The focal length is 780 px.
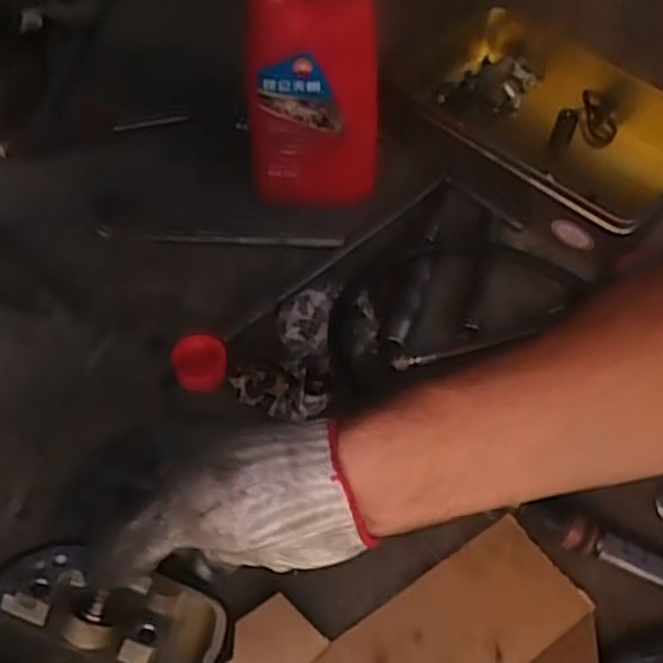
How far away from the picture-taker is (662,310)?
0.341m

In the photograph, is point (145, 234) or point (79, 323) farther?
point (145, 234)

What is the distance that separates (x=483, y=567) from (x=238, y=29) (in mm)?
522

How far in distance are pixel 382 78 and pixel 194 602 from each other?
72.4 centimetres

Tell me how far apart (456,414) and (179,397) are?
15.08 inches

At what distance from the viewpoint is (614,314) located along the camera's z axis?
34.6cm

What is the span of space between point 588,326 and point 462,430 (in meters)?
0.076

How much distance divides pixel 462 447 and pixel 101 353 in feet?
1.411

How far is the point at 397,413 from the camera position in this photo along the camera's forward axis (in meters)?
0.331

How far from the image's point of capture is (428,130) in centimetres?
83.5

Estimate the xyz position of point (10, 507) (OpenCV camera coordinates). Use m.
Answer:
(-0.248, 0.136, 0.599)

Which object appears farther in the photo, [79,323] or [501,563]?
[79,323]

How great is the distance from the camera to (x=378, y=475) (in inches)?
12.52

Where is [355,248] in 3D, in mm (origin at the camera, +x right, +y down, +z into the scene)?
(24, -81, 767)

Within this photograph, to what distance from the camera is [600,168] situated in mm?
957

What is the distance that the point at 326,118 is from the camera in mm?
736

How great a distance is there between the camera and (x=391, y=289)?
709 mm

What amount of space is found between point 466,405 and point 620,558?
0.292 metres

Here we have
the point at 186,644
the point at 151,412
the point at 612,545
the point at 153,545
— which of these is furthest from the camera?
the point at 151,412

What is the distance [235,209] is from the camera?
32.36 inches

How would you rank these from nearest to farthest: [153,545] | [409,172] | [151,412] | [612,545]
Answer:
[153,545] → [612,545] → [151,412] → [409,172]

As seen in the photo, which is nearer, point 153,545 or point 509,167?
point 153,545

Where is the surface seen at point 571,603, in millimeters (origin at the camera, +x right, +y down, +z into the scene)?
(171, 195, 548)
